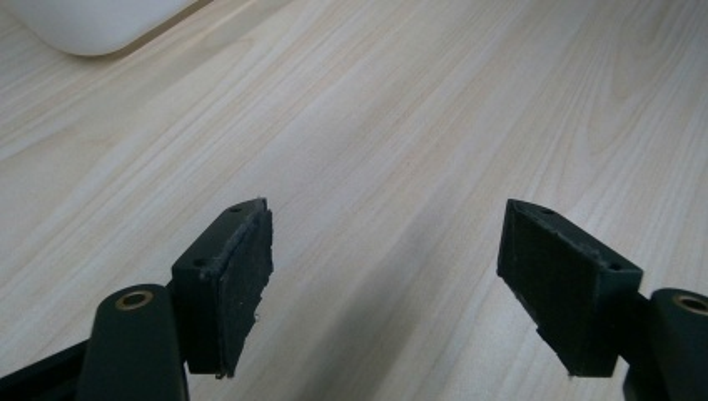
Tell me which of the spot at (162, 137) and the spot at (279, 318) is more distant from the lens.
The spot at (162, 137).

the spot at (101, 97) vs the spot at (585, 84), which is further away
The spot at (585, 84).

Report the depth value at the spot at (313, 263). Use cm.
Around 14.0 centimeters.

Depth estimate for the spot at (232, 129), please. Use cm.
Around 16.1 centimeters.

Would you say the spot at (615, 25) sits under 50 centimeters away from the camera? (Y/N)
Y.

